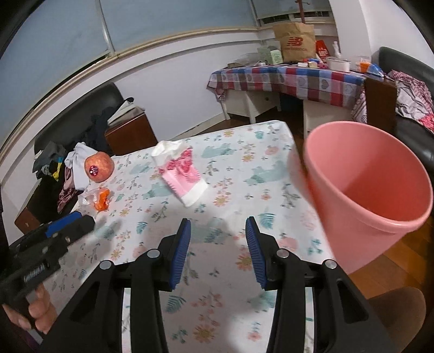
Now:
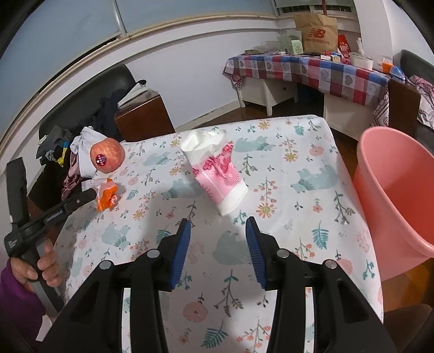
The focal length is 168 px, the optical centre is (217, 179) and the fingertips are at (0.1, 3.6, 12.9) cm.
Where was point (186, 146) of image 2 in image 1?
[155, 153]
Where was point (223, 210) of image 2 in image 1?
[186, 202]
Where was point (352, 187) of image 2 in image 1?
[301, 177]
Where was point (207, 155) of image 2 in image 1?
[169, 158]
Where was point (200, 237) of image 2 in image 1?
[169, 224]
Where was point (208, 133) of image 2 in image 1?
[170, 142]
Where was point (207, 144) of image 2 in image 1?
[169, 150]
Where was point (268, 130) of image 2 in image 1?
[232, 137]
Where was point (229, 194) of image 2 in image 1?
[191, 189]
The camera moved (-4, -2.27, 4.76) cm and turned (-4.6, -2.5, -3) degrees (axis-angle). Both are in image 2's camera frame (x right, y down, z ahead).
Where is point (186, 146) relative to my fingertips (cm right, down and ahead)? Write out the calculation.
In image 1: (155, 153)
Lens distortion: too large to triangulate
Depth by eye ≈ 15.7 cm
Right of the camera = (x − centre x) × depth / focal length = (186 − 217) × 15.7 / 168 = -2.9 cm
Down from the camera = (y − centre y) × depth / focal length = (146 − 179) × 15.7 / 168 = -3.1 cm
From the fingertips = (right, down, depth) − fingertips = (-2.9, -3.1, 15.7) − (0.1, 3.6, 12.9) = (-3.0, -6.7, 2.8) cm
Is that point where the fingertips would close? no
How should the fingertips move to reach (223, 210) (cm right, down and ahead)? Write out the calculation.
In image 1: (186, 202)
Lens distortion: small
Corrected for the turn = (186, 202) rotated by (4.6, 2.5, 3) degrees = (193, 187)
Shift in x = 193 − 223 = -30 px
Pixels from centre = 193 − 217 = -24 px
Depth = (focal length × move right − pixels from centre × move ahead) / shift = (168 × (-4) − (-24) × 4.76) / (-30) = (-672 − (-114.24)) / (-30) = -557.76 / (-30) = 18.6 cm
Right of the camera = (x − centre x) × depth / focal length = (223 − 217) × 18.6 / 168 = 0.7 cm
Down from the camera = (y − centre y) × depth / focal length = (210 − 179) × 18.6 / 168 = 3.4 cm
From the fingertips = (right, down, depth) − fingertips = (0.7, 3.4, 18.6) − (0.1, 3.6, 12.9) = (0.6, -0.2, 5.7) cm
Is that point where the fingertips would close? no
